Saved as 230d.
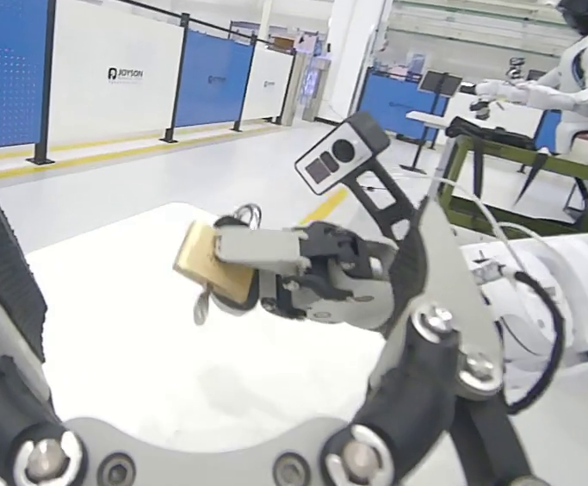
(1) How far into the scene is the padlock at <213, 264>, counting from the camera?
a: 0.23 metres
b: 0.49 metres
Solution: a
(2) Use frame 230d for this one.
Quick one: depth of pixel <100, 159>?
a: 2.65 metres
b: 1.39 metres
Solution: a
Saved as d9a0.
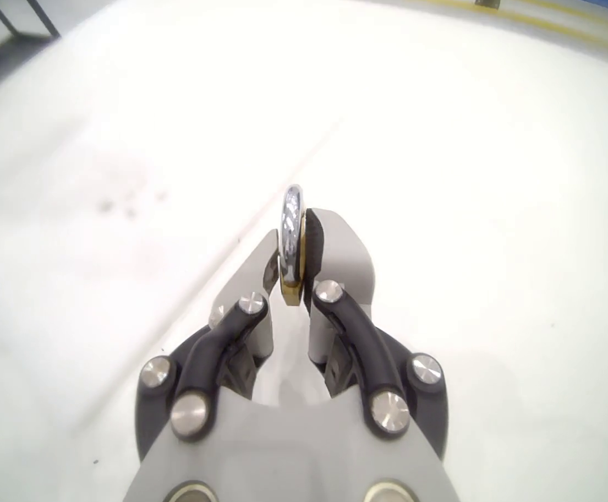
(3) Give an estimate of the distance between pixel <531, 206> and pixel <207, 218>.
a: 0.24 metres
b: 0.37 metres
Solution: a
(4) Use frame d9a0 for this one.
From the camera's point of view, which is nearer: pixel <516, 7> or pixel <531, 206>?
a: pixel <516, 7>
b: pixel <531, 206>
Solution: b
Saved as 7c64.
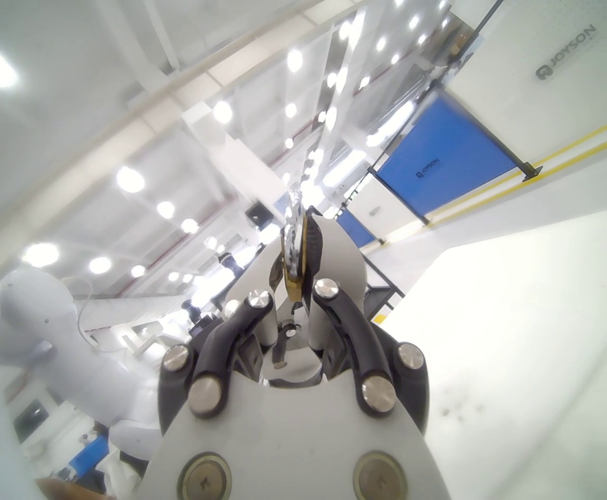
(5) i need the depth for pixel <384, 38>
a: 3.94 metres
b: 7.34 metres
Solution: a
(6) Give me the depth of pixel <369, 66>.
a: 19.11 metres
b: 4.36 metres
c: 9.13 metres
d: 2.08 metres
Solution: b
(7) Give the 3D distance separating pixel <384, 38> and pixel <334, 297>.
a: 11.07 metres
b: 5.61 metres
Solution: b
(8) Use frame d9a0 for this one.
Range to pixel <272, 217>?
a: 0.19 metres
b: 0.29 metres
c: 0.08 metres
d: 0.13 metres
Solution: a
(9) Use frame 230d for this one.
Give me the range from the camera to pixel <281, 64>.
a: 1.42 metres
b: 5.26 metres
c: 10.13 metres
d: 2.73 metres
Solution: b
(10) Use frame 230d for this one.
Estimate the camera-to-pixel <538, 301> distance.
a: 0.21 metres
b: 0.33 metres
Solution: b
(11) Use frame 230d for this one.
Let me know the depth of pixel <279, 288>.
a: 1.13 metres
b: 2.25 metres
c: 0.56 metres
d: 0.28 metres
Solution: d
